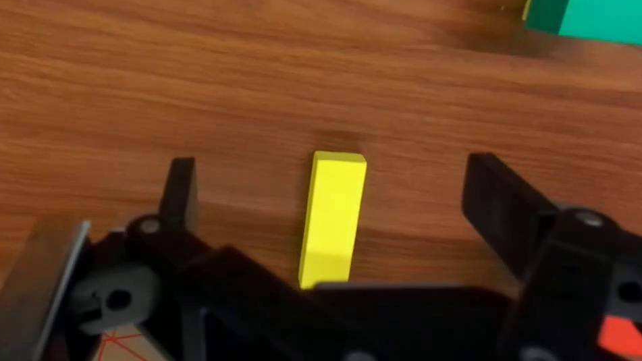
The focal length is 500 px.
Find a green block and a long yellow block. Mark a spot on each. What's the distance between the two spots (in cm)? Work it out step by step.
Green block: at (586, 5), depth ≈ 22.0 cm
Long yellow block: at (339, 167), depth ≈ 28.7 cm
Gap in the image plane ≈ 12.5 cm
Depth gap = 28.7 - 22.0 = 6.7 cm
Distance = sqrt(gap in the image plane^2 + depth gap^2) = sqrt(12.5^2 + 6.7^2) = 14.2 cm
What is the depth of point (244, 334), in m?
0.081
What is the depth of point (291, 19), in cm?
27.8
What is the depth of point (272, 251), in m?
0.321
